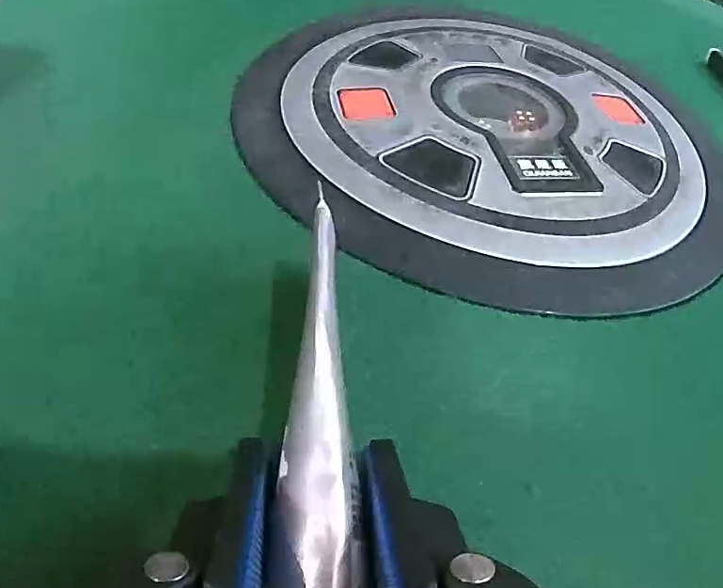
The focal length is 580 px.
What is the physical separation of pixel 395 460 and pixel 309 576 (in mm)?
29

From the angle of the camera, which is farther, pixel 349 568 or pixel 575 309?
pixel 575 309

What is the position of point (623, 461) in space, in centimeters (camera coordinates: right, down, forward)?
(6.9, 4.3, 13.5)

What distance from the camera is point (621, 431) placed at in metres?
0.141

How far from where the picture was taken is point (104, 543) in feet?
0.367

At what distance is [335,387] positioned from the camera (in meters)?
0.113

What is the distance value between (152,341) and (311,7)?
24.1 cm

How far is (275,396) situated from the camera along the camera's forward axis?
0.464ft

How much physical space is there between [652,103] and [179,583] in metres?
0.296

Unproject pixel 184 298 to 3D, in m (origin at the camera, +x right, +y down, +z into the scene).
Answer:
(-0.050, 0.001, 0.160)

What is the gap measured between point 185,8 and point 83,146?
147mm

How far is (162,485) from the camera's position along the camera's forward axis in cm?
12.3

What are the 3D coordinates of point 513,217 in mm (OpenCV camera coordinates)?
(52, -26, 192)

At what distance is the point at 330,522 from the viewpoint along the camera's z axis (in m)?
0.096

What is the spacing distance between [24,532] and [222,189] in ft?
0.417

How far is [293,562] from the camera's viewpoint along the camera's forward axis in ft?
0.304

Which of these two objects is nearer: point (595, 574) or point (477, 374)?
point (595, 574)

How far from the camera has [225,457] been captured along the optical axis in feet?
0.424

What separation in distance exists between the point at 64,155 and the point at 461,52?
0.195m

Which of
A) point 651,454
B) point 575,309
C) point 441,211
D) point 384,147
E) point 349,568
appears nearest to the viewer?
point 349,568

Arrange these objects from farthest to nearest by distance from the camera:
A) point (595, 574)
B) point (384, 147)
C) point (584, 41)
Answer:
1. point (584, 41)
2. point (384, 147)
3. point (595, 574)

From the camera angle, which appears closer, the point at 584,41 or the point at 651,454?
the point at 651,454

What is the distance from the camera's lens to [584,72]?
0.894 ft
